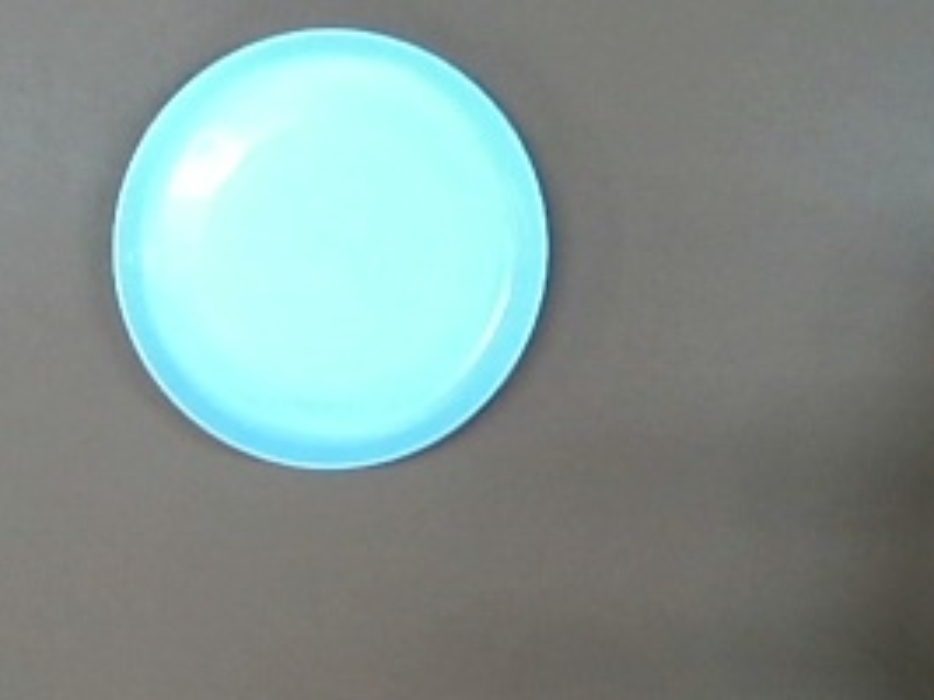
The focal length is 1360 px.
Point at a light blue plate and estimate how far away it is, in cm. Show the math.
Pixel: (330, 250)
Endpoints: (332, 29), (332, 470)
Size in the image = 470 - 29 = 441 px
Real size ≈ 18.6 cm
Depth = focal length · real size / size in the image = 1360 · 18.6 / 441 = 57.4 cm
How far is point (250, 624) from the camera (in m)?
0.624
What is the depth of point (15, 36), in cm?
58.3
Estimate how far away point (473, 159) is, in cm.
57.7
